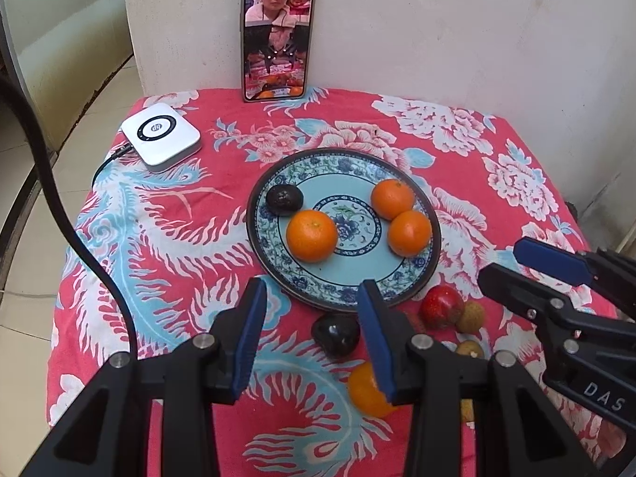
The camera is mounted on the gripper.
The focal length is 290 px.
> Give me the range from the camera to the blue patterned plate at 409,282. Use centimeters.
Depth: 18.8 cm.
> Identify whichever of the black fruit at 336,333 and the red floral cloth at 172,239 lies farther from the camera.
The red floral cloth is the more distant one.
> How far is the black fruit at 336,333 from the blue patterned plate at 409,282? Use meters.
0.069 m
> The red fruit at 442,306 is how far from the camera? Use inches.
It's 6.3 in away.
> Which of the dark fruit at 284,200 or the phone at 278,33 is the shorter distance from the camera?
The dark fruit, by the look of it.
